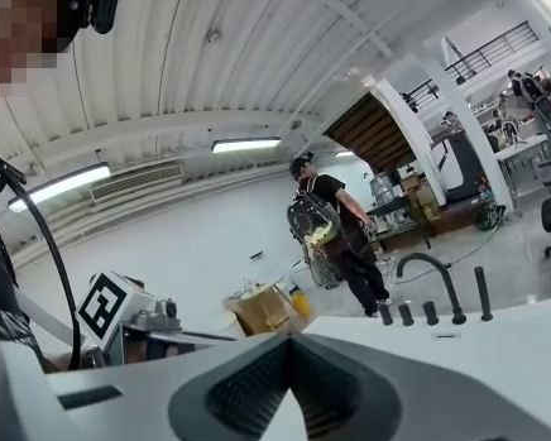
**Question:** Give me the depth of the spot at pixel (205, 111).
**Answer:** 6.2 ft.

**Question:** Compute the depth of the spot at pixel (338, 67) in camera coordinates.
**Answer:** That's 6.0 ft.

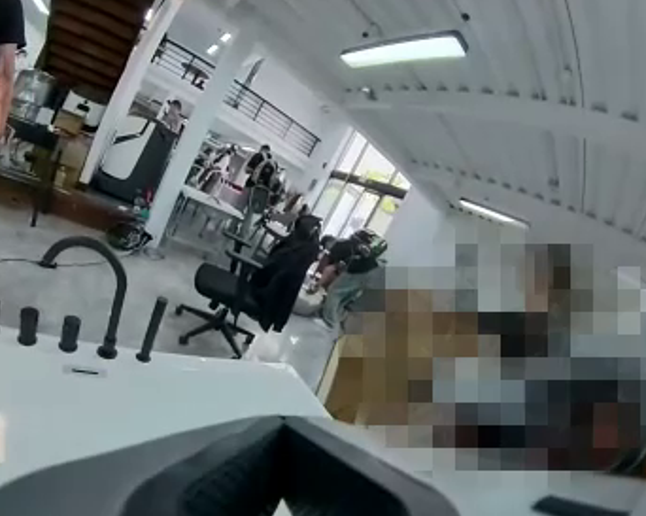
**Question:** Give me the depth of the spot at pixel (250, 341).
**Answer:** 6.3 ft.

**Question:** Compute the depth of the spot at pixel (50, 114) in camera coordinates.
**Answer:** That's 6.3 ft.

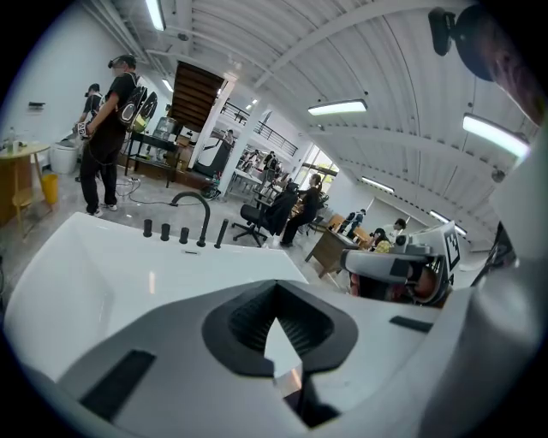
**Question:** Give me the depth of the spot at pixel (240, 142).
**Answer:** 8.1 ft.

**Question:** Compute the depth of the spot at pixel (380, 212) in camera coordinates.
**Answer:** That's 12.8 ft.

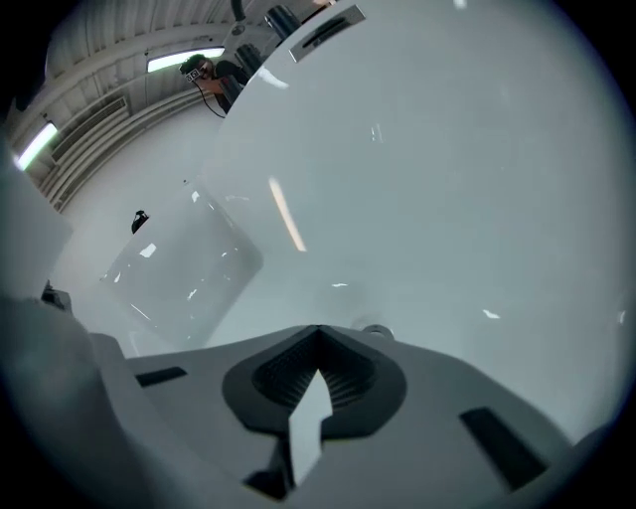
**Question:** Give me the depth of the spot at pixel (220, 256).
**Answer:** 1.6 ft.

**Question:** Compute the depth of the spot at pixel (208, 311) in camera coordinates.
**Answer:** That's 1.4 ft.

